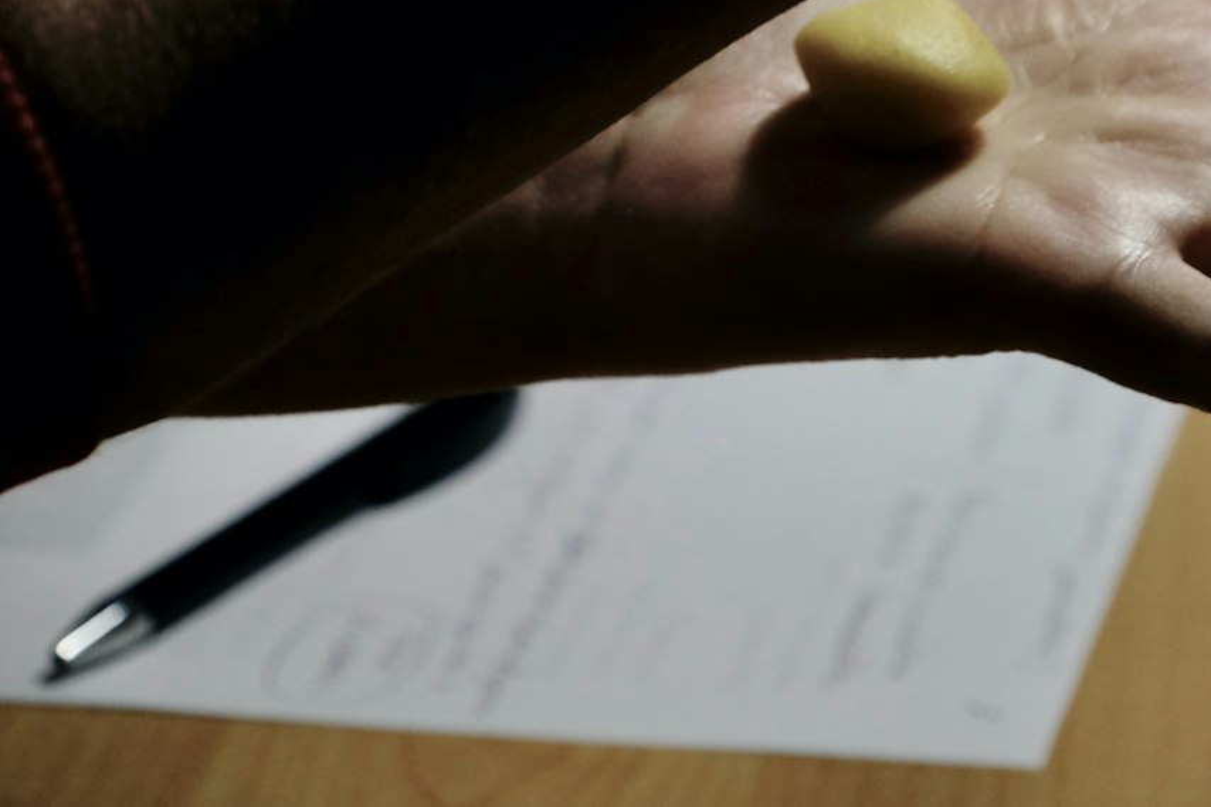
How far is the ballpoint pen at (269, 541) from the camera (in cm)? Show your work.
Edge pixels: (50, 654), (519, 395)
True size parallel to the image plane: about 7.7 cm
Size in the image = sqrt((519 - 50)^2 + (654 - 395)^2) = 536 px
Focal length: about 6930 px
Depth = focal length * true size / size in the image = 6930 * 7.7 / 536 = 99.6 cm
